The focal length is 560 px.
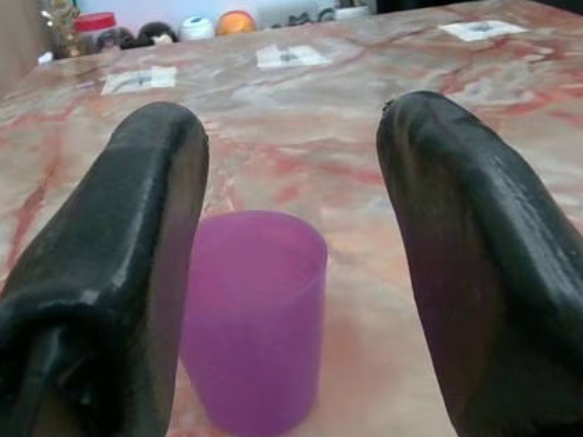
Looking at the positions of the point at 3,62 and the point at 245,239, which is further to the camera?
the point at 3,62

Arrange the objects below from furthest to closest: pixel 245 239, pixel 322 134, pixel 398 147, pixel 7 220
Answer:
1. pixel 322 134
2. pixel 7 220
3. pixel 245 239
4. pixel 398 147

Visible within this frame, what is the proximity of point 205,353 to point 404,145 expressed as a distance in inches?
5.83

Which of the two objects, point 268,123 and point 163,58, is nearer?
point 268,123

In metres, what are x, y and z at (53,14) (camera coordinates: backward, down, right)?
(-1.295, -0.487, -0.570)

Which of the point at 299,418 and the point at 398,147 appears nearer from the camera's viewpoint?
the point at 398,147

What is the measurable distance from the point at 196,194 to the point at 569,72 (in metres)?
0.635

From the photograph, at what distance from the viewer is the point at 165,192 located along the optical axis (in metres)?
0.067

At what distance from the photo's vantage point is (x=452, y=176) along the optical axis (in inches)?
2.85

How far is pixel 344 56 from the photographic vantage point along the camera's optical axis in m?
0.778

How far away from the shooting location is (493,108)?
1.806 feet

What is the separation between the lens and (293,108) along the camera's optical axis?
613 mm

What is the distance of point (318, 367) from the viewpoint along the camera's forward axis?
0.252 metres

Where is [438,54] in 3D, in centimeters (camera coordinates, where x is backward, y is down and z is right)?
(-73.4, -21.7, 19.4)

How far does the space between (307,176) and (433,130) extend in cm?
38.5

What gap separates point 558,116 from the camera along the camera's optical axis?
519 millimetres

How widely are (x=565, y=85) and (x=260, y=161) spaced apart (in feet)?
1.113

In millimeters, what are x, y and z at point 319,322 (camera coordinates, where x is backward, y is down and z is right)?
(-233, 42, 11)

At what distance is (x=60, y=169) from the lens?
0.532 metres

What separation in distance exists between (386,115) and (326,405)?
0.193m

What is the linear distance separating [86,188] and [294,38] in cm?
87.9

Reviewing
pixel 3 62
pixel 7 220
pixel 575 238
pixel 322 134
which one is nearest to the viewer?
pixel 575 238

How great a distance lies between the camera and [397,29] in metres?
0.871
